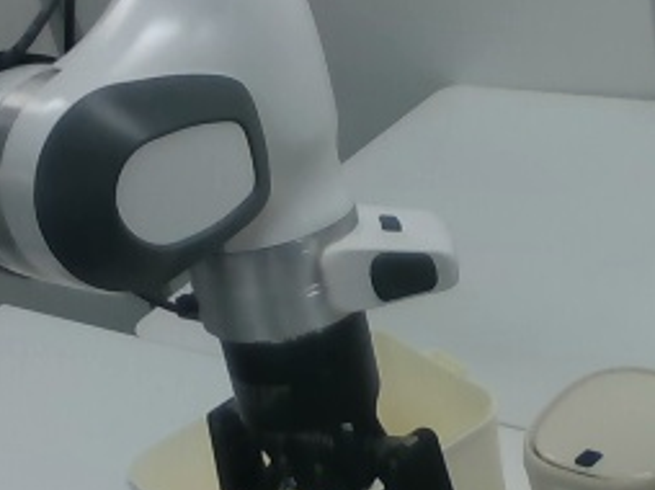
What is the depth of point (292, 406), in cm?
76.5
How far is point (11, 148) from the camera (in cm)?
64.6
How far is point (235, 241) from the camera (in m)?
0.72
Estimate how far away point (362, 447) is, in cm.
78.2
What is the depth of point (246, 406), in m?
0.78
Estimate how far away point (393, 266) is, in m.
0.74
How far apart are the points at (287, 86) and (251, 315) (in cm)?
11.0
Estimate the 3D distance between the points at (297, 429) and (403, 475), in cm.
5.7
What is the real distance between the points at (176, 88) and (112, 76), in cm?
2.7
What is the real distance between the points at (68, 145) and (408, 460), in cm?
23.3
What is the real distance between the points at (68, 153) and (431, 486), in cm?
25.4
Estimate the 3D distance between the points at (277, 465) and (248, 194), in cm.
18.5
